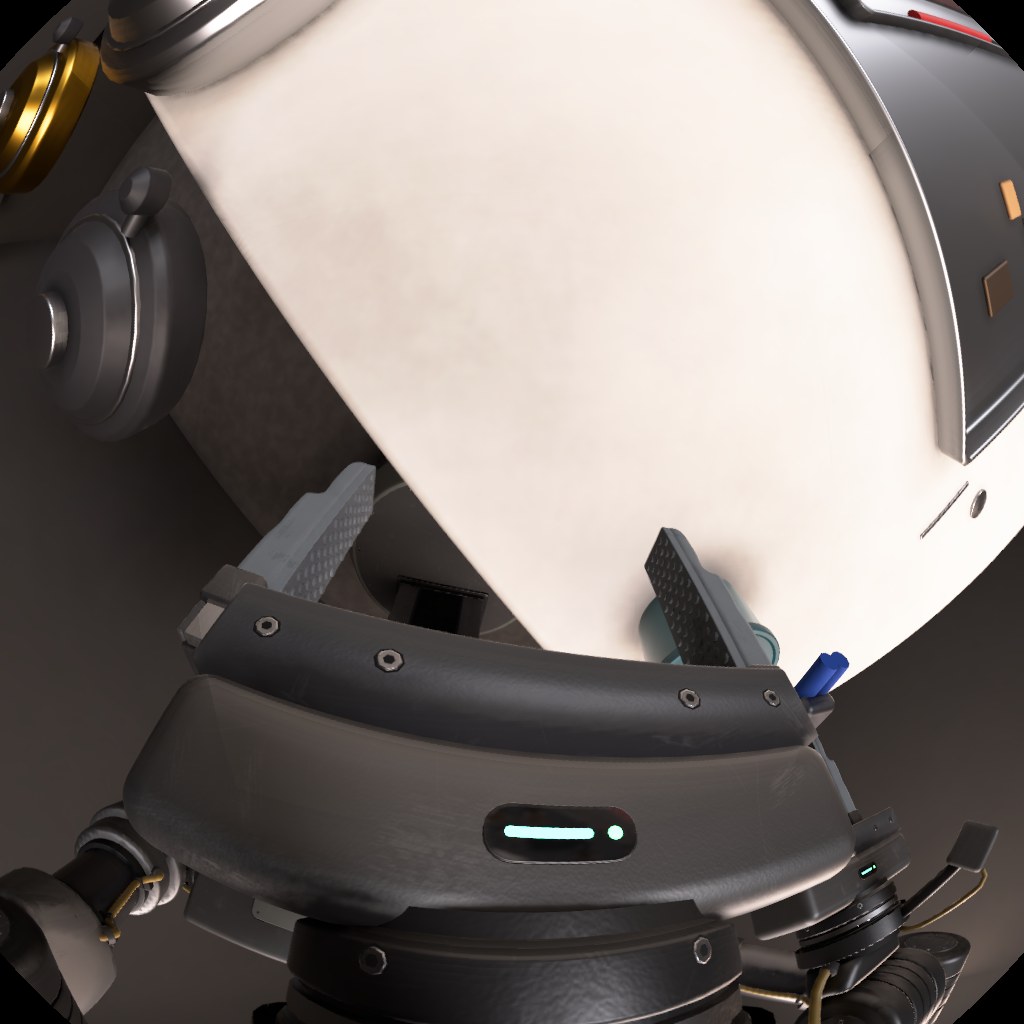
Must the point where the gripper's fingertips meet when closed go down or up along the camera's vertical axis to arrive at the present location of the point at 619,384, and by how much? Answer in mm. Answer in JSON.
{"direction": "up", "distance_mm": 95}

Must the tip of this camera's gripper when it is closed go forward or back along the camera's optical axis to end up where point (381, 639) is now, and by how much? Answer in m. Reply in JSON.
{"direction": "back", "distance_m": 0.093}

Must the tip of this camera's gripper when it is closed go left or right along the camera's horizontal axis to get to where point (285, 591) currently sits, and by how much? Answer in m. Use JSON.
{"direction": "left", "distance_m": 0.053}

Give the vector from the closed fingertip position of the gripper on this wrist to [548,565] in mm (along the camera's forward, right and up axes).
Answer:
(199, 29, -44)

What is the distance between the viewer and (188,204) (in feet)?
2.28

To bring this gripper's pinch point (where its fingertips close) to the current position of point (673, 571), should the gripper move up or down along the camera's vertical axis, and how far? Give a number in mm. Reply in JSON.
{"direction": "down", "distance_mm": 18}

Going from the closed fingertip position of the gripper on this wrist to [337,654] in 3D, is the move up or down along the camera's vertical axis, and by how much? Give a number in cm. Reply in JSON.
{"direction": "down", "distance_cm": 1.9}

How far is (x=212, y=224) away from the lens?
2.439 ft

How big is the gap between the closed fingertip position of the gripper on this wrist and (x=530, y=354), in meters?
0.16

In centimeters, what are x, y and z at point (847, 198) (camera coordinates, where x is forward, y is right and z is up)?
(18.3, 28.1, 26.3)

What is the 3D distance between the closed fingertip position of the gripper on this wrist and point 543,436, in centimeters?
15.7

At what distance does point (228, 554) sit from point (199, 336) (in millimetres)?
1080

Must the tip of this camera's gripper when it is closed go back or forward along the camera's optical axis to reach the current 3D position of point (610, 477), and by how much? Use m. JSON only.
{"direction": "forward", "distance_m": 0.159}

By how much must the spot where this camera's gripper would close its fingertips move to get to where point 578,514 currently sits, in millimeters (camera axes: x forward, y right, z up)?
(175, 52, 1)

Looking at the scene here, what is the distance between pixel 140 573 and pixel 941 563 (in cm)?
166.7

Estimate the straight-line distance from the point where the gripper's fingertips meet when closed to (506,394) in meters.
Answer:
0.16

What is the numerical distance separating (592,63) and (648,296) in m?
0.19

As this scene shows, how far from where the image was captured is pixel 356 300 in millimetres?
249

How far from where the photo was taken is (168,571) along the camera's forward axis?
837mm

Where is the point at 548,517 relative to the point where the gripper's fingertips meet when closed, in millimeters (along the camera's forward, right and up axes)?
(177, 27, -2)
